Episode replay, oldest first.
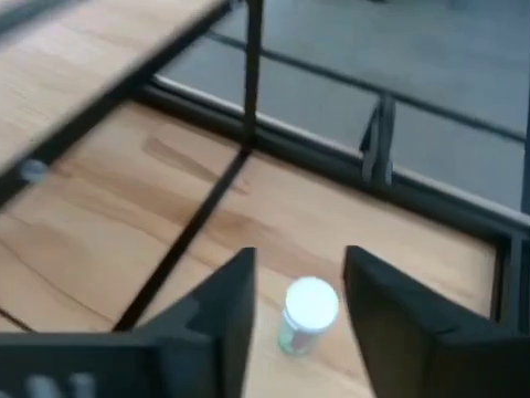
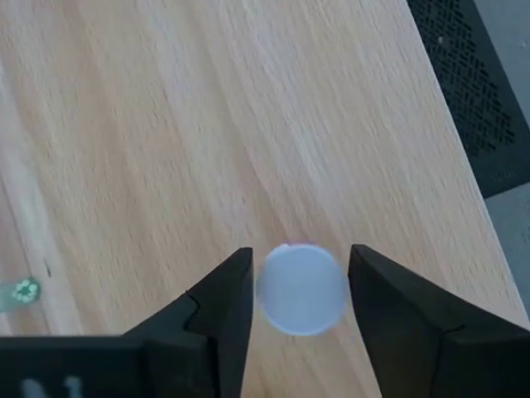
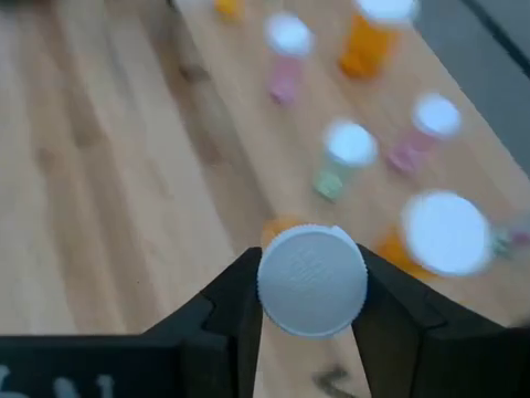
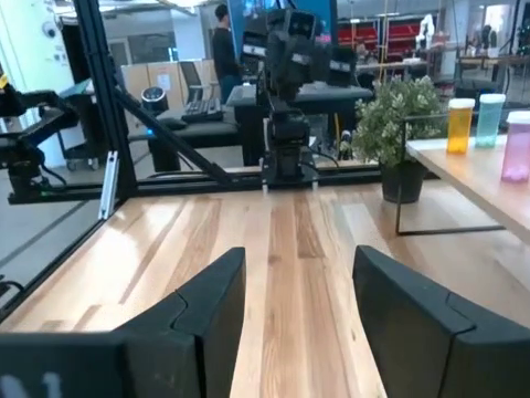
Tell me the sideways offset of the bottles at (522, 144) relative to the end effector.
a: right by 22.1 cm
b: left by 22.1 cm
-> a
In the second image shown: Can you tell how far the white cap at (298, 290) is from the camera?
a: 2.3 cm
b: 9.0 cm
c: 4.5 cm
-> b
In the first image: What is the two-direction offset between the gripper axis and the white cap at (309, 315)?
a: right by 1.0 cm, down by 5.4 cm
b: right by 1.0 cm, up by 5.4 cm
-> a
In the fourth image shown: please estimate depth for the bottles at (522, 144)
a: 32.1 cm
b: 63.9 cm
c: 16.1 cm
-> a
